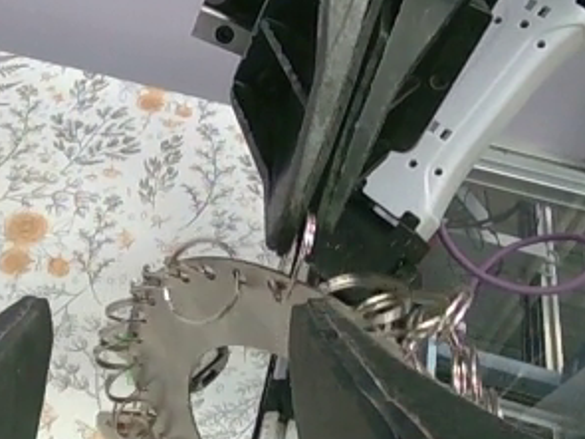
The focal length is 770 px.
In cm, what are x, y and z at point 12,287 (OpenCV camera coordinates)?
(-23.7, 5.8, 63.1)

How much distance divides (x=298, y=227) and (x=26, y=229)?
0.558m

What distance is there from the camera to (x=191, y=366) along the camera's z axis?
189mm

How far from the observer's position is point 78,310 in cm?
62.9

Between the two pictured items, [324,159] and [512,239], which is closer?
[324,159]

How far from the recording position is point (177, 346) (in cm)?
18.8

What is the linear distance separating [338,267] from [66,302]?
23.7 cm

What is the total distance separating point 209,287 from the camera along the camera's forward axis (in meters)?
0.185

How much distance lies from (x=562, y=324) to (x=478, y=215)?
0.449ft

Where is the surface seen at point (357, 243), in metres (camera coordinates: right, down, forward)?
(0.045, 0.017, 0.557)

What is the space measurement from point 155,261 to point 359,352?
1.921 feet

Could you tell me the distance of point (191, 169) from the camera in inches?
30.49

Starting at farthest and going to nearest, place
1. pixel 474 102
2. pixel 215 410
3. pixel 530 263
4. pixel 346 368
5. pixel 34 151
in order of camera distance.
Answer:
pixel 530 263
pixel 34 151
pixel 215 410
pixel 474 102
pixel 346 368

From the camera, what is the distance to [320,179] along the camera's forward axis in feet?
0.582

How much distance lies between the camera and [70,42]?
88.7 centimetres

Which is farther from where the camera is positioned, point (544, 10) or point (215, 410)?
point (215, 410)

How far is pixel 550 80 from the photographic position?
0.831 meters

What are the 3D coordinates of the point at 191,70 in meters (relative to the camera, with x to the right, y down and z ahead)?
(-0.118, -0.172, 0.889)

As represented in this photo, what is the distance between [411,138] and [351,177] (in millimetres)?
71

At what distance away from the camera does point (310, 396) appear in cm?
13.4

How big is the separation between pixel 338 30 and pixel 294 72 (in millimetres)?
31

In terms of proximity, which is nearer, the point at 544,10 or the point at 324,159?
the point at 324,159

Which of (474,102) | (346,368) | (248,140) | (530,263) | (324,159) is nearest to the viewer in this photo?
(346,368)
